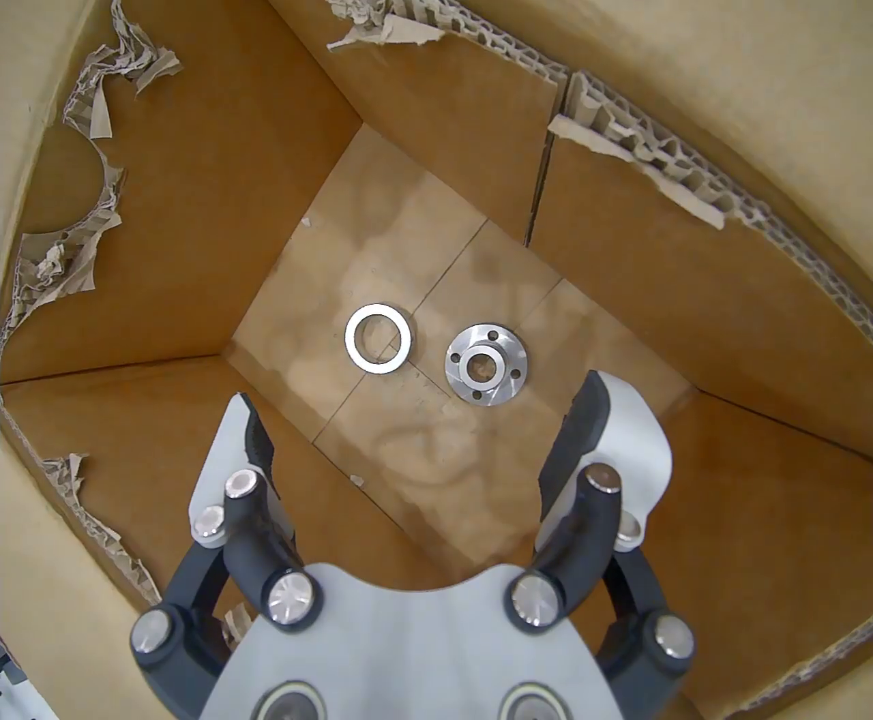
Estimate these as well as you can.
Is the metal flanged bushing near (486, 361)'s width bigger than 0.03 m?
yes
